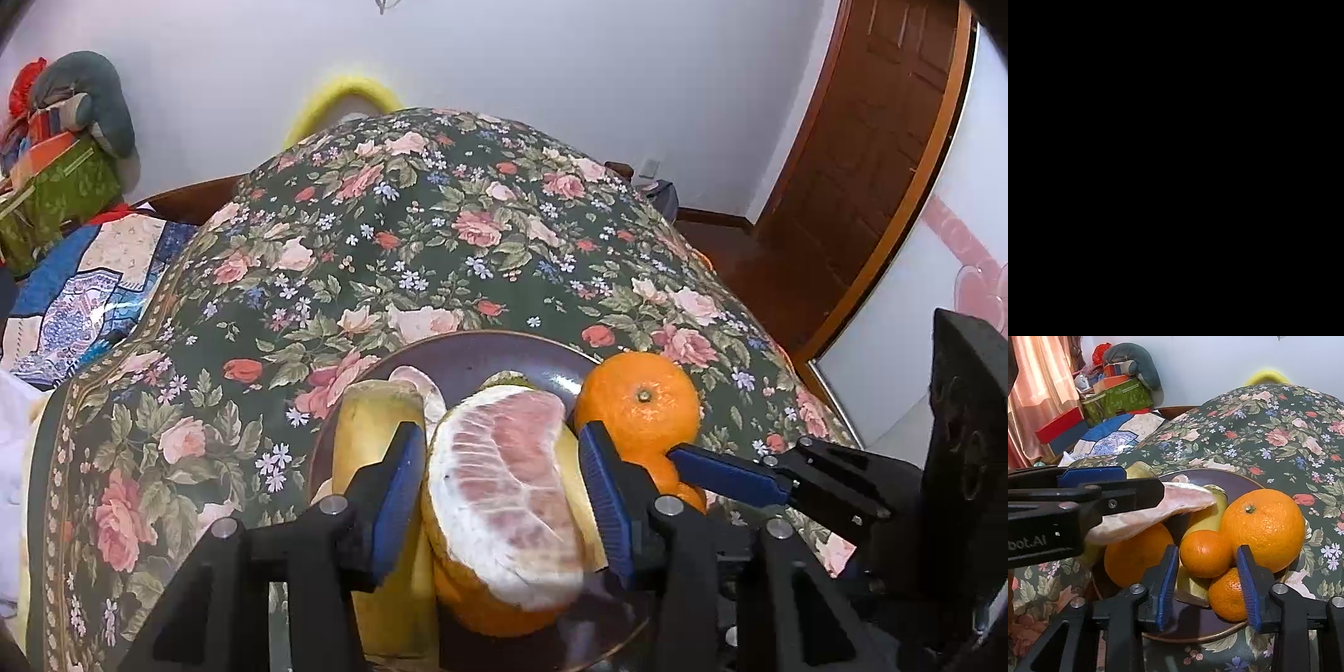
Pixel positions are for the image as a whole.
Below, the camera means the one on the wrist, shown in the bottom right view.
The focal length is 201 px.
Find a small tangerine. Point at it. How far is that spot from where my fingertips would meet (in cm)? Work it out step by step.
Where the fingertips would meet: pixel (1207, 558), depth ≈ 12.9 cm
Small tangerine: pixel (1206, 553), depth ≈ 11.8 cm
Forward = object depth - fingertip depth = 11.8 - 12.9 = -1.1 cm
Right of the fingertips ≈ -0.1 cm
Down from the fingertips ≈ -0.6 cm
Straight-line distance = sqrt(forward^2 + right^2 + down^2) = sqrt((-1.1)^2 + (-0.1)^2 + (-0.6)^2) = 1.3 cm
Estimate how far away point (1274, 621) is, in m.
0.062
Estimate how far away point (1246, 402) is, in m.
0.434
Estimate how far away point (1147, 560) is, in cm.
13.7
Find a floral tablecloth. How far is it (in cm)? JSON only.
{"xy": [1325, 457], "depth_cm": 28.0}
